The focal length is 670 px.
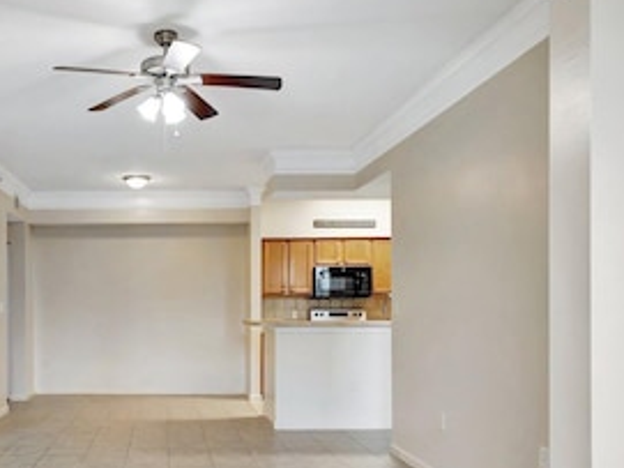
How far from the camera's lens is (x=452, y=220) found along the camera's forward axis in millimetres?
4485

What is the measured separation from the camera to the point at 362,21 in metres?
3.62

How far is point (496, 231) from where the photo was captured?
154 inches

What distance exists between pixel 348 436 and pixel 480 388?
2357 millimetres

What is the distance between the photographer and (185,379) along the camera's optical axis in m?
8.94

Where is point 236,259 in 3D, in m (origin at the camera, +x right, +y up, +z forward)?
(-1.08, -0.36, 9.27)

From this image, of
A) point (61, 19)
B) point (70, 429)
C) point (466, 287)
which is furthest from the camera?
point (70, 429)

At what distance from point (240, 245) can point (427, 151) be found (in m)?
4.71

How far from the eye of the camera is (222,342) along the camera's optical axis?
911cm

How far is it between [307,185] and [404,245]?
151cm

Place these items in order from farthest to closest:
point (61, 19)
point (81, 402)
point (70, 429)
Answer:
point (81, 402)
point (70, 429)
point (61, 19)

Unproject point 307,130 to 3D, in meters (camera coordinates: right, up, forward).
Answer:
(-0.08, 0.82, 5.68)

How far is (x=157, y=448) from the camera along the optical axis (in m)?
5.27

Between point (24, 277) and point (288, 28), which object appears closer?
point (288, 28)

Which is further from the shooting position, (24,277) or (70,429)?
(24,277)

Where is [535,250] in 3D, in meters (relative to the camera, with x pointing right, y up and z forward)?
(1.02, -0.10, 3.53)

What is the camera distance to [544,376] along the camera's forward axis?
3376mm

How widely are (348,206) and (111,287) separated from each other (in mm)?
3301

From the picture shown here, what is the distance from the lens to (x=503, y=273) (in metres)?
3.83

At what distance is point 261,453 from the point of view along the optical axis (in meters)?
5.25

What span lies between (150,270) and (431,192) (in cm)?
518

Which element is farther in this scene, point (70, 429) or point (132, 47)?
point (70, 429)

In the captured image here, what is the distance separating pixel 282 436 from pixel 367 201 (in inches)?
141
